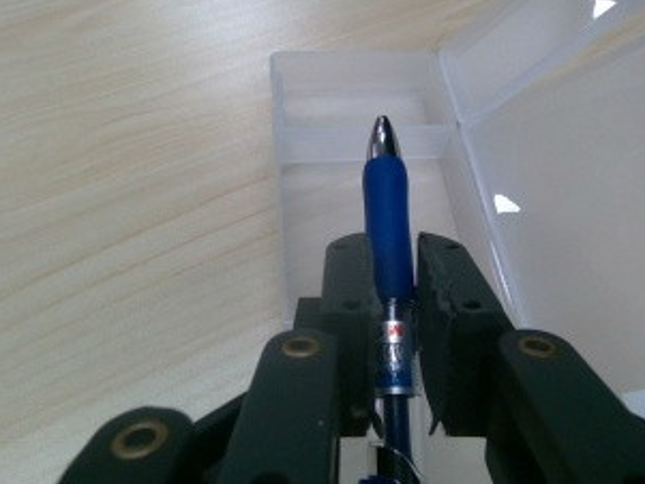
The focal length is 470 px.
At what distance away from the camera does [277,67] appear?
194 mm

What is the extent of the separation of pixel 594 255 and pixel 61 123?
202mm

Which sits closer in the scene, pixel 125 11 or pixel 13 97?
pixel 13 97

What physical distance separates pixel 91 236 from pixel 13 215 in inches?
1.15

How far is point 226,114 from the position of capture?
0.199 meters

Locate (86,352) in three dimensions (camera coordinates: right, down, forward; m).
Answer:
(-0.074, 0.035, 0.149)

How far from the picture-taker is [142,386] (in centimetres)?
14.5

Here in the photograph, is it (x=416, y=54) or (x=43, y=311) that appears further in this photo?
(x=416, y=54)

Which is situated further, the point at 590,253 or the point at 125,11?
the point at 125,11

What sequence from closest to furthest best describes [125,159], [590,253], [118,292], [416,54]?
[590,253], [118,292], [125,159], [416,54]

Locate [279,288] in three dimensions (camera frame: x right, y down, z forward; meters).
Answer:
(-0.015, 0.016, 0.163)

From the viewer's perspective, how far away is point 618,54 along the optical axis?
0.491ft

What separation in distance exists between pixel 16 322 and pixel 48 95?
0.325 ft

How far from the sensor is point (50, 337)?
0.150 m

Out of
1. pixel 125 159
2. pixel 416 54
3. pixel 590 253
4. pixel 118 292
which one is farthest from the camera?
pixel 416 54

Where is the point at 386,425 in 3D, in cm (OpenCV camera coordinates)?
(1.2, 3.4, 8.4)

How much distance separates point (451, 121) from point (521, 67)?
32 mm

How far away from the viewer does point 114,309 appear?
15.6 centimetres

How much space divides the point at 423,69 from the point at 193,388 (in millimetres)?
163

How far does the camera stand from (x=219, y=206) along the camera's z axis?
6.98 inches

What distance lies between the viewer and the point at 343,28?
0.230m

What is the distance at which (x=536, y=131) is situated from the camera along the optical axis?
0.163 metres

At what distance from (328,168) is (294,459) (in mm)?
148
